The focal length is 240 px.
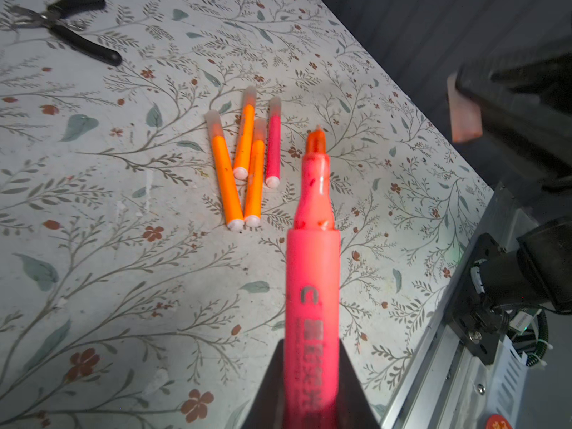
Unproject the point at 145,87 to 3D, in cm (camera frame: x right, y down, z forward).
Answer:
(-14.9, -12.7, 27.5)

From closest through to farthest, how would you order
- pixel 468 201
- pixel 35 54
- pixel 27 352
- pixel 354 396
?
pixel 354 396, pixel 27 352, pixel 35 54, pixel 468 201

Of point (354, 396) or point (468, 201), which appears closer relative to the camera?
point (354, 396)

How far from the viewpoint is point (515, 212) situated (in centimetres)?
45.5

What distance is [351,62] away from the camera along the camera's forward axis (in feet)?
1.586

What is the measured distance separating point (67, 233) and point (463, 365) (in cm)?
38.9

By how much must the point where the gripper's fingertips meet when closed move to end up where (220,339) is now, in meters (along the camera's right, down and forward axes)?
(-0.058, 0.038, 0.097)

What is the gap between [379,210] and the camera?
12.47 inches

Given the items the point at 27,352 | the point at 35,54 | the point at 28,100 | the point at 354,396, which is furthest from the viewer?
the point at 35,54

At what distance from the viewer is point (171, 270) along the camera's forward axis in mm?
201

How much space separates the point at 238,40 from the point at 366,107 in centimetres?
23.3

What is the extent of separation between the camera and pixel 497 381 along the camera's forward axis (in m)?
0.255

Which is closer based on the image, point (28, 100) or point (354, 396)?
point (354, 396)

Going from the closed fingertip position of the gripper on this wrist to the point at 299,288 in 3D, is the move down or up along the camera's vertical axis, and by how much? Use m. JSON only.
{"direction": "up", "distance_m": 0.033}

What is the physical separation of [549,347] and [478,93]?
1.268ft

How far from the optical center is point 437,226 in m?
0.346

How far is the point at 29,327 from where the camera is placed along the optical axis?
0.162m

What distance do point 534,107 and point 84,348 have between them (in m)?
0.290

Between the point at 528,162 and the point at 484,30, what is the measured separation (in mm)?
478

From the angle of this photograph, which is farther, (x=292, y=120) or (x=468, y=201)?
(x=468, y=201)

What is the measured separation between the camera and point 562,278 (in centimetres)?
21.5

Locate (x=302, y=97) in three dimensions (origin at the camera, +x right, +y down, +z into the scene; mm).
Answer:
(28, -168, 369)

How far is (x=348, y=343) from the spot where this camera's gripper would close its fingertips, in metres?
0.150

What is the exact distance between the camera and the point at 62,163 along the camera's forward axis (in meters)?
0.212

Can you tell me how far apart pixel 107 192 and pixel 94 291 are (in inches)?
2.97

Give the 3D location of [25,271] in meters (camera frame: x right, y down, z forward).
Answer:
(-0.168, 0.034, 0.174)

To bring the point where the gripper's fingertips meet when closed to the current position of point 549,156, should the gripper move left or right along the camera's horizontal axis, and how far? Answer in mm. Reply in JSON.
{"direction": "right", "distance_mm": 140}
